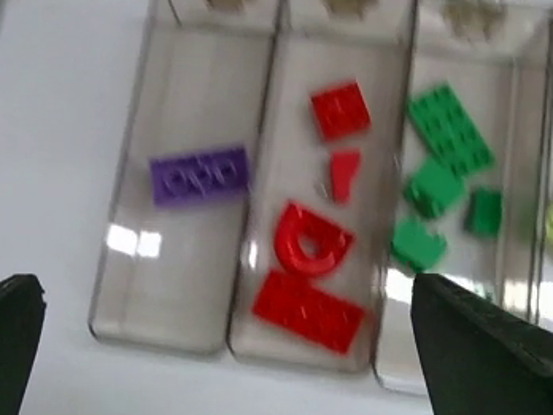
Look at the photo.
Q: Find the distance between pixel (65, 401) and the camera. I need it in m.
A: That's 0.387 meters.
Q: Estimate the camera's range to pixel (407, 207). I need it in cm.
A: Close to 39.7 centimeters.
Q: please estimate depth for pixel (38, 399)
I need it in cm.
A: About 38.8 centimeters.
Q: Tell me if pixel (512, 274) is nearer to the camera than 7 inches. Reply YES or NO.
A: NO
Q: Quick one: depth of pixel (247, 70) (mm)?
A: About 429 millimeters.
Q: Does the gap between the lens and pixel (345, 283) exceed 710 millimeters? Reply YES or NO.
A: NO
